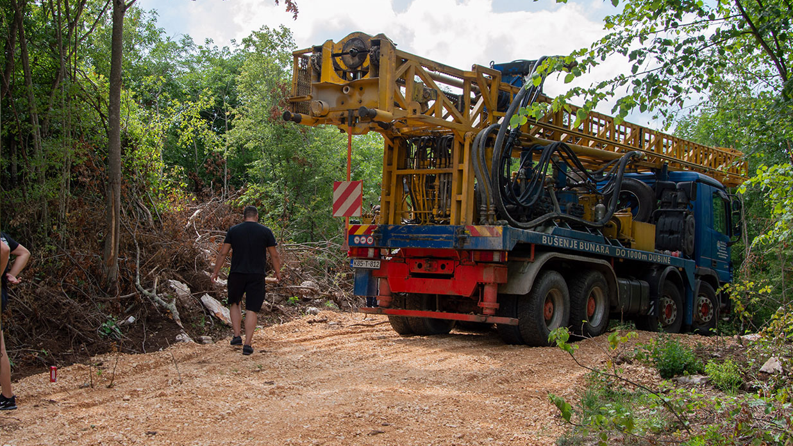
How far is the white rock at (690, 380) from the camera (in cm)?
688.3
